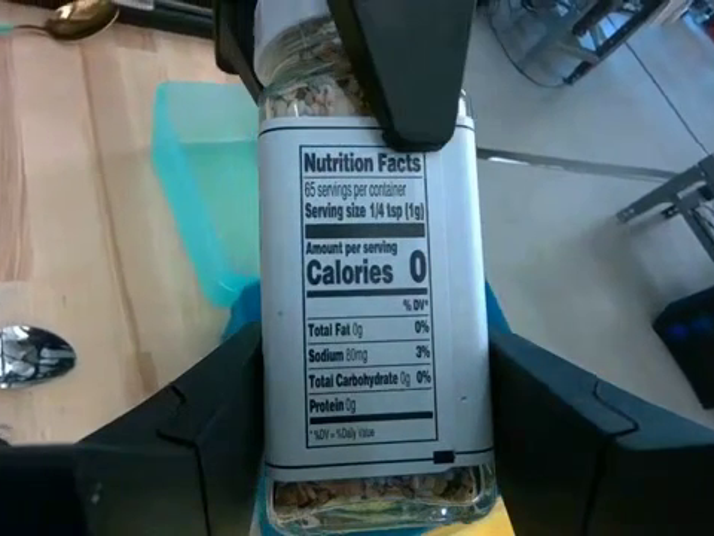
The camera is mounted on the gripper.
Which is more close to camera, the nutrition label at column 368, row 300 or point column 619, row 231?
nutrition label at column 368, row 300
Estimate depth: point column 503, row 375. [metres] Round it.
0.09
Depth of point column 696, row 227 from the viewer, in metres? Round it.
2.64
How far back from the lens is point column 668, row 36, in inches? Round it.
190
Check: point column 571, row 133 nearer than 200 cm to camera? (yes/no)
No
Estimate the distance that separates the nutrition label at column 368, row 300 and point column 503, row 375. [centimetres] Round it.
3
